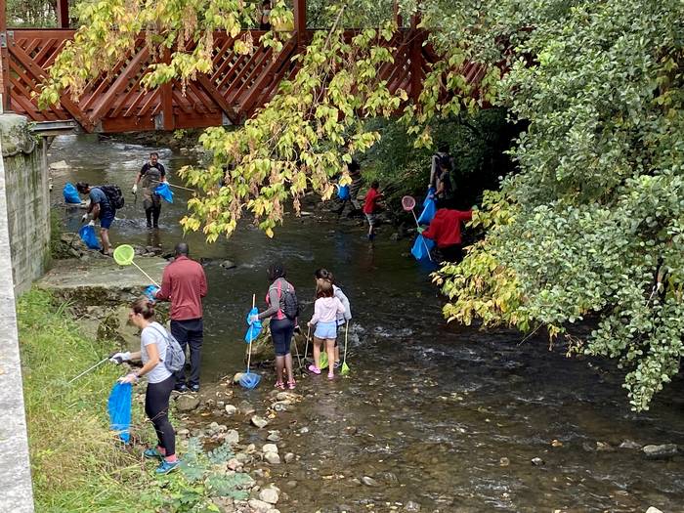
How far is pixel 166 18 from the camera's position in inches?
370

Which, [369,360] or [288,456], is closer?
[288,456]

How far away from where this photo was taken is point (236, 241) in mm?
17656

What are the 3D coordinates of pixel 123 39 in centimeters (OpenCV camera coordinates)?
(-246, -244, 970)

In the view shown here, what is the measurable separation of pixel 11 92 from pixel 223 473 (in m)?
5.62

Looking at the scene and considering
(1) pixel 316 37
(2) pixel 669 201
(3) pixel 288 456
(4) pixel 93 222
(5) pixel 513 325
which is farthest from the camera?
(4) pixel 93 222

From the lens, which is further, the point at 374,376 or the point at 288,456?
the point at 374,376

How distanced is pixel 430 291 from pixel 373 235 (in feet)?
13.0

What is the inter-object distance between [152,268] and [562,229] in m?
6.79

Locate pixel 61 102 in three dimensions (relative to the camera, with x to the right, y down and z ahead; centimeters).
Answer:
(-350, -192, 1073)

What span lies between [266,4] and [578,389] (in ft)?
23.3

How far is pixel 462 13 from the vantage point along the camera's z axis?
10062 millimetres

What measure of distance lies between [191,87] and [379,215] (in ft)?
28.2

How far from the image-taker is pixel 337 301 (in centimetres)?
1055

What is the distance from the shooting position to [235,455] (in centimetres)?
871

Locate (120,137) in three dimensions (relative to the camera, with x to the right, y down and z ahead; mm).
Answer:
(-8137, -4383, 31656)

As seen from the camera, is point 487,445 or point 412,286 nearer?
point 487,445

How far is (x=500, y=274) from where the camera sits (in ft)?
28.5

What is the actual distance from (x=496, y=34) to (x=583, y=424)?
14.8 feet

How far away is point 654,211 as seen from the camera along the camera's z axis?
21.8ft

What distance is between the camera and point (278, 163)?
960 cm

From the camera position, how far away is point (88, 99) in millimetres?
11023

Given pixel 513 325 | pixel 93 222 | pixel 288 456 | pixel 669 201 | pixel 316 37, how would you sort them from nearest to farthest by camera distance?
pixel 669 201 < pixel 288 456 < pixel 316 37 < pixel 513 325 < pixel 93 222
